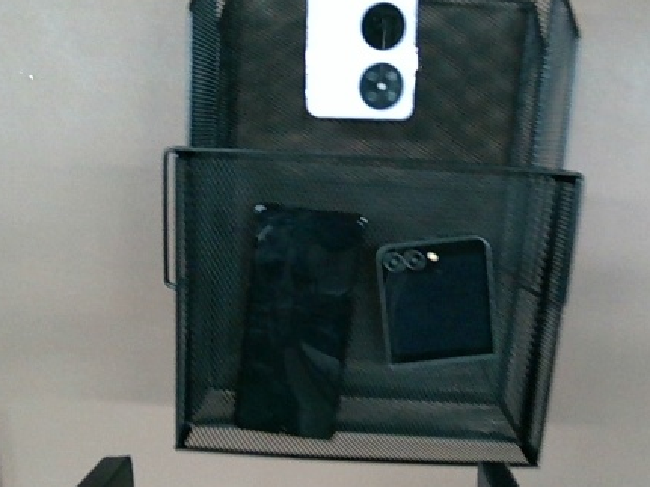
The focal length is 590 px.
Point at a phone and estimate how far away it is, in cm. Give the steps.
Location: (306, 249)
Edge pixels: (286, 433), (311, 209)
Size in the image = √((311 − 286)² + (433 − 209)²) = 225 px
Real size ≈ 15.3 cm
Distance from the camera = focal length × real size / size in the image = 590 × 15.3 / 225 = 40.1 cm
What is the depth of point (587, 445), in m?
0.559
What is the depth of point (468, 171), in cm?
36.9
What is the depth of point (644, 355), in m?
0.541
